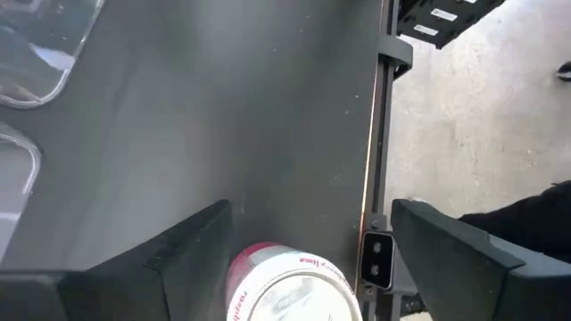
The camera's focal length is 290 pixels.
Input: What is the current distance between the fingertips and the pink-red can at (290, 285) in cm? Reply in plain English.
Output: Looks like 4.0 cm.
